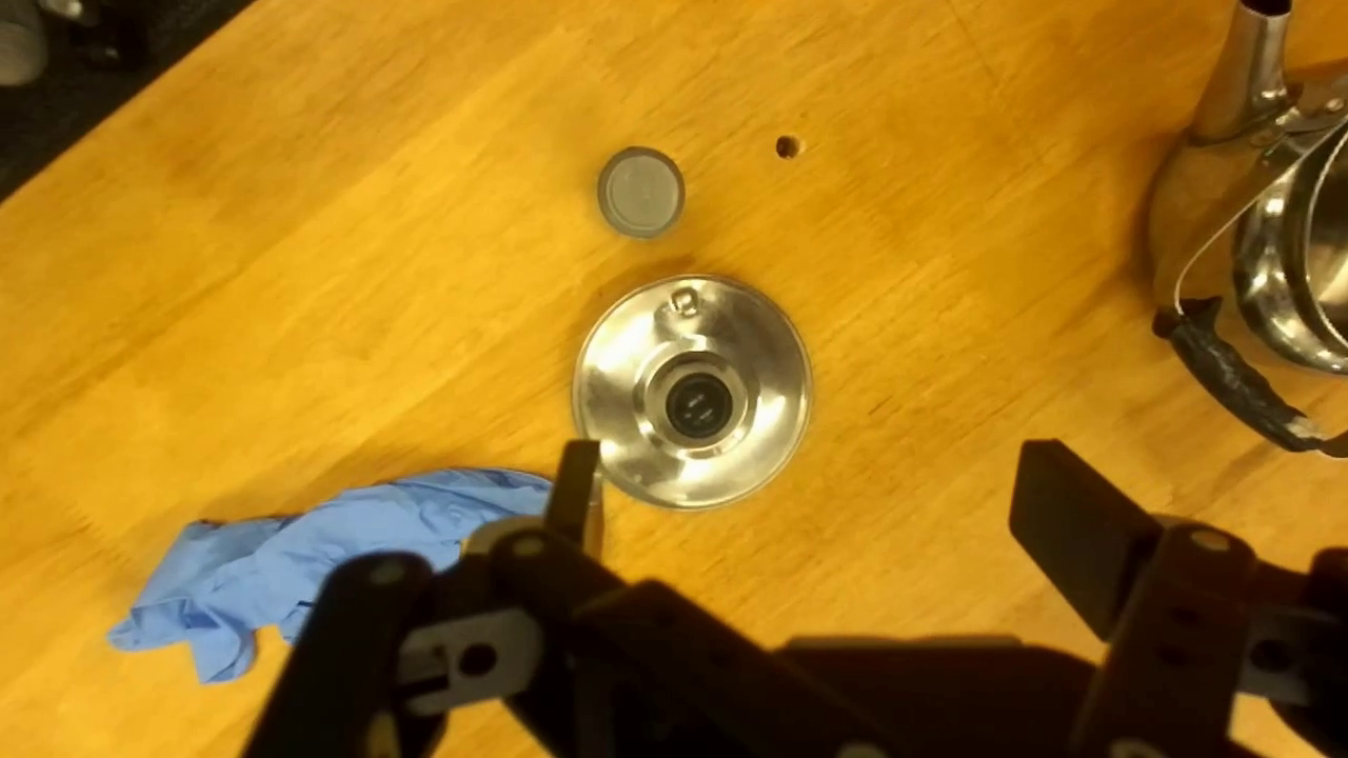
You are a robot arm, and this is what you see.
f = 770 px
Input: Can you tell how far the silvery round lid at <690, 391> is from the camera?
Output: Roughly 28.5 centimeters
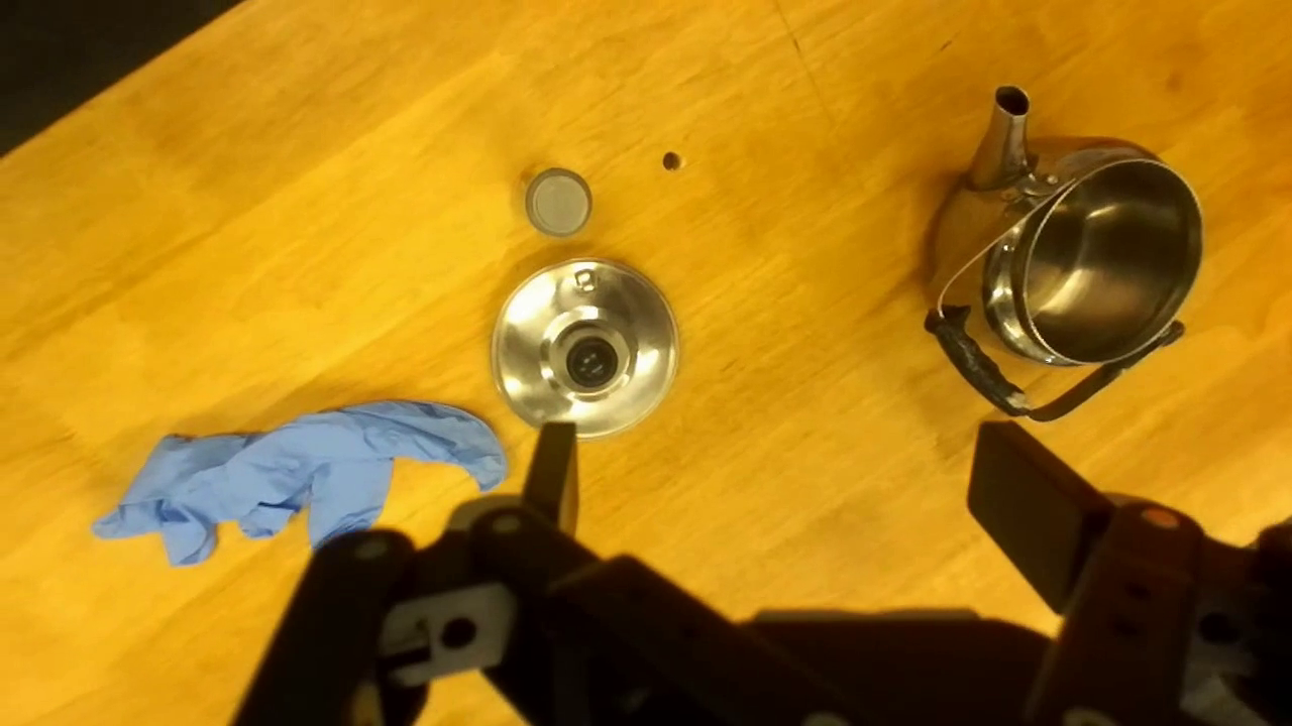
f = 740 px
Input: Can you tell how far the kettle at <1118, 210> is from the camera?
Output: Roughly 37.6 centimeters
